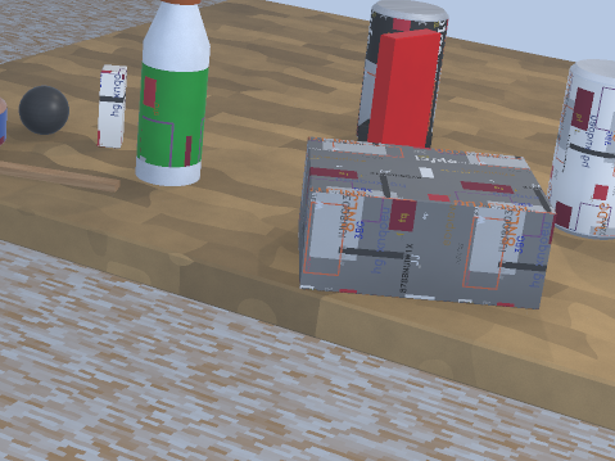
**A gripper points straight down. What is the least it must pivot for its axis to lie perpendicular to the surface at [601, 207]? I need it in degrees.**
90

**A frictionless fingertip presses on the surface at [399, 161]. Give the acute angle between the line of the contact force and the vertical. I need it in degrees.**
0

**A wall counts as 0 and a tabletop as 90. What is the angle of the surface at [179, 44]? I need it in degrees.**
21

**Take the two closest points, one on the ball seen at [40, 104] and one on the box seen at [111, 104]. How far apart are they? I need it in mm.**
26

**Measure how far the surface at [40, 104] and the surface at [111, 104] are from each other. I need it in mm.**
56

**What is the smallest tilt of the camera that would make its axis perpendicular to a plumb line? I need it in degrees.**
22

